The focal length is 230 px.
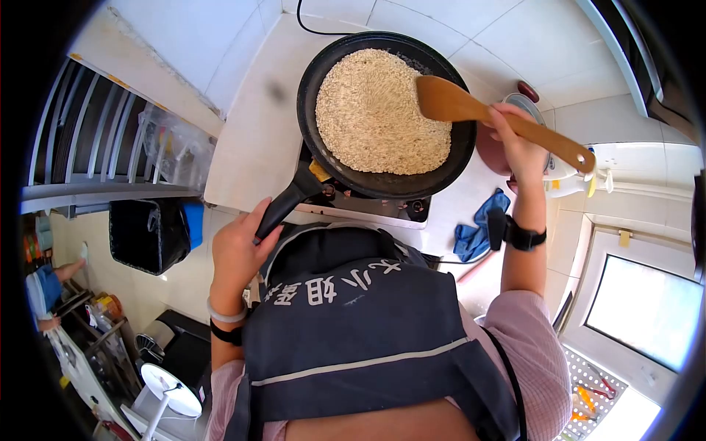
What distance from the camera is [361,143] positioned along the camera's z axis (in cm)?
40.0

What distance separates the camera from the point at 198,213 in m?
1.07

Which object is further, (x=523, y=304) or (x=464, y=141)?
(x=464, y=141)

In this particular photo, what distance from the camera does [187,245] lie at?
0.94 m

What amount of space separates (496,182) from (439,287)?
52.9 centimetres

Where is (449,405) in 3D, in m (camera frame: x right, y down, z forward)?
(0.066, 0.142, 0.129)

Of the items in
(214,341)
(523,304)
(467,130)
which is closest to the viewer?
(523,304)

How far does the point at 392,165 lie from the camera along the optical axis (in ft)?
1.40

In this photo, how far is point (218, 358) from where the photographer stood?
10.63 inches

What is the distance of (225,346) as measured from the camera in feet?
0.88

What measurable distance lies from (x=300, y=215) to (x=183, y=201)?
0.87 m

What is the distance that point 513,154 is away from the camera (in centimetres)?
23.2

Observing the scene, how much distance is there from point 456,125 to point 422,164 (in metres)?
0.12

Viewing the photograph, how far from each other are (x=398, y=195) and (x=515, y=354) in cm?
29.1

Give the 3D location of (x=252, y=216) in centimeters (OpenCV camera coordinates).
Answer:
(-14.9, -1.3, 27.2)

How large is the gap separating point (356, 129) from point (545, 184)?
0.65m

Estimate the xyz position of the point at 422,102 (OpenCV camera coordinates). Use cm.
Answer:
(10.6, -23.3, 36.9)

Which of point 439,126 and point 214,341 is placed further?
point 439,126

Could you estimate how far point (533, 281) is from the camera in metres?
0.29

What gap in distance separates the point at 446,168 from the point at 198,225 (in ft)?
4.46

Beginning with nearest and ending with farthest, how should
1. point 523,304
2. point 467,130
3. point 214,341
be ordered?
point 523,304, point 214,341, point 467,130

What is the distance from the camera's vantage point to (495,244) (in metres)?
0.33
